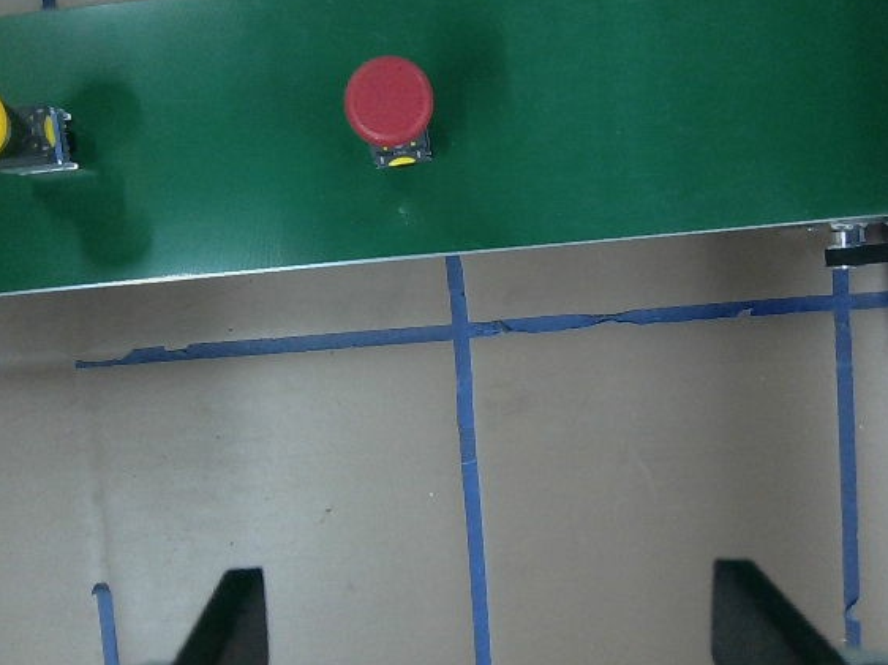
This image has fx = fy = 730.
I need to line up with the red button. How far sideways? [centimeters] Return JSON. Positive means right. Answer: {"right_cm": -3.0}
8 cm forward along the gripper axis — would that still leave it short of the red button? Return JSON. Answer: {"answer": true}
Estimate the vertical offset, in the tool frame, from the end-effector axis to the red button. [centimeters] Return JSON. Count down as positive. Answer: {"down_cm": -13.5}
